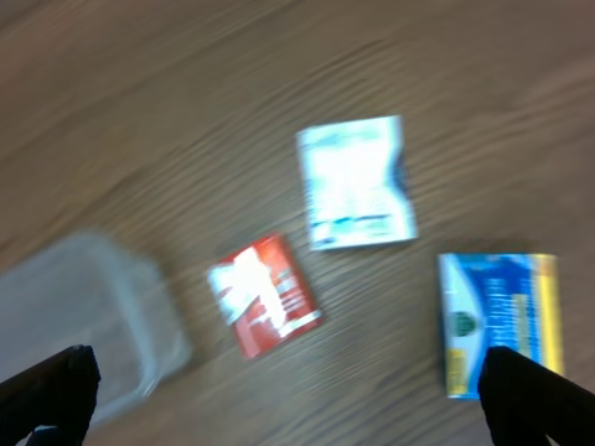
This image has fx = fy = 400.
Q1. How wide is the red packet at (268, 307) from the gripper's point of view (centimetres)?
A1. Around 7.3 centimetres across.

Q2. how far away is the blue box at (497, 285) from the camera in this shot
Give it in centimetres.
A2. Around 31.5 centimetres.

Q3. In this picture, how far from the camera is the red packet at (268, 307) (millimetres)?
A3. About 339 millimetres.

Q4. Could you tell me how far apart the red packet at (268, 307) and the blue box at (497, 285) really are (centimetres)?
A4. About 18.4 centimetres, straight-line.

